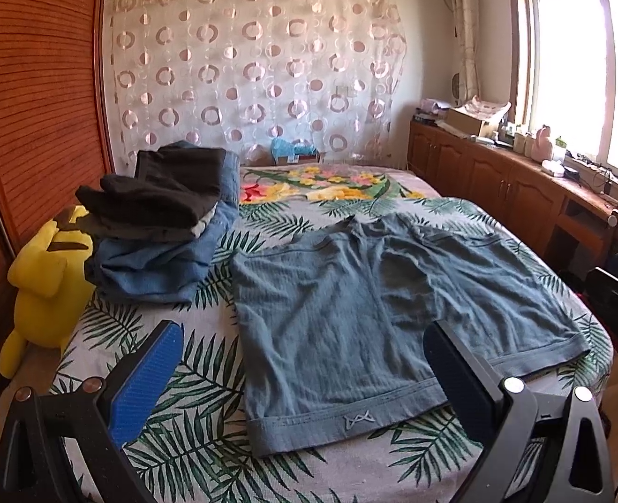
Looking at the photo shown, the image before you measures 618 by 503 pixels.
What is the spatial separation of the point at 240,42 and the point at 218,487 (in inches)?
92.79

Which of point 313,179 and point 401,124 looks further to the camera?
point 401,124

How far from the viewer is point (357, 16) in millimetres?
1707

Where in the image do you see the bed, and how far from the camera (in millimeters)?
[197, 379], 231 millimeters

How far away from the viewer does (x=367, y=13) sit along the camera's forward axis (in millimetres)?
1697

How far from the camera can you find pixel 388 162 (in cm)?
244.0

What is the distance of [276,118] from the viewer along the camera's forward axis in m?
2.111

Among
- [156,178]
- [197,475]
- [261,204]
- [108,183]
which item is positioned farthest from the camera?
[261,204]

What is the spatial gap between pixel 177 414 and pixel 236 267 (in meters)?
0.193

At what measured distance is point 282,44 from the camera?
1.780 m

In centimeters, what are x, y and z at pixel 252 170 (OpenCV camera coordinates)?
(-31.0, -43.9, 152.3)

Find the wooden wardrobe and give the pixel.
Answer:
(19, 116)

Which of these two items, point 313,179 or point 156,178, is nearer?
point 156,178

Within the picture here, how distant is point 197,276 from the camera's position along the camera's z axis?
30.8 centimetres

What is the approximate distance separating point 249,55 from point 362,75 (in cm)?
90.4

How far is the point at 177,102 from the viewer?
6.133 feet

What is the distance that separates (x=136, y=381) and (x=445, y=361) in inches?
3.94

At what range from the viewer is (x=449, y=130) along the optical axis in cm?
186.0

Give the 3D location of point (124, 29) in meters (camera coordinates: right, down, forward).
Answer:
(-1.422, -1.718, 1.412)
